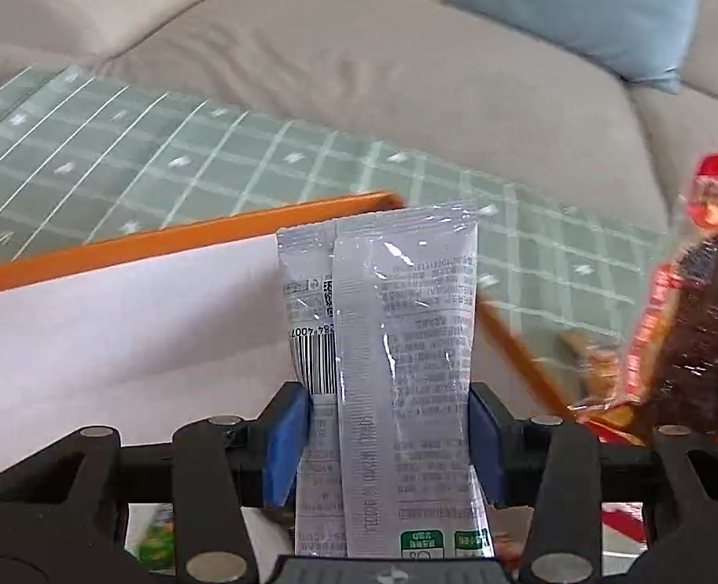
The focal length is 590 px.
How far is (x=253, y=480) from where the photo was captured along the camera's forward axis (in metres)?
0.10

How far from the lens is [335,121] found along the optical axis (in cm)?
61.1

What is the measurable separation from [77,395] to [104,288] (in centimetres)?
8.9

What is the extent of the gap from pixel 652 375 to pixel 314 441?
104 millimetres

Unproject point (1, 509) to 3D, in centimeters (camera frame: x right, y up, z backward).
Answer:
(-5.0, -3.1, -6.7)

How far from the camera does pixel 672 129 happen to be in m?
0.78

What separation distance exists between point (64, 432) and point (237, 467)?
25.7cm

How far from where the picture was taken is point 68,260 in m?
0.25

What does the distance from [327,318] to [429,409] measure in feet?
0.12

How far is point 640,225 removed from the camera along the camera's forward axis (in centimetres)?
60.1

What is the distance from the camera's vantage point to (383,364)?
0.490 feet

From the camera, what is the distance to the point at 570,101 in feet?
2.45

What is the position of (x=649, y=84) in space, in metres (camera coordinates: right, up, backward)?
(0.508, 0.360, -0.894)

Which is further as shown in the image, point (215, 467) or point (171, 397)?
point (171, 397)

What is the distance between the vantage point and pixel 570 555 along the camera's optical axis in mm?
63

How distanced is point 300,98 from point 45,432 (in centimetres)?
45.4

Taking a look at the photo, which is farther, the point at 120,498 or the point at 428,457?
the point at 428,457

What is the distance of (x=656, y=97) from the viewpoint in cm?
85.5

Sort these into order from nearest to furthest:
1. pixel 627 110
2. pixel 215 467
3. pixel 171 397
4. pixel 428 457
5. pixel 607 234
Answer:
pixel 215 467 < pixel 428 457 < pixel 171 397 < pixel 607 234 < pixel 627 110

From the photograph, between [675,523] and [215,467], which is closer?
[675,523]

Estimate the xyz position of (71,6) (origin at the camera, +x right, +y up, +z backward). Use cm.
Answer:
(-37.8, 36.0, -62.9)

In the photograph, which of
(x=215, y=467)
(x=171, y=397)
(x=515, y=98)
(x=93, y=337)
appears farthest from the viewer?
(x=515, y=98)

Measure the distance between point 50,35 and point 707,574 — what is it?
2.669 feet
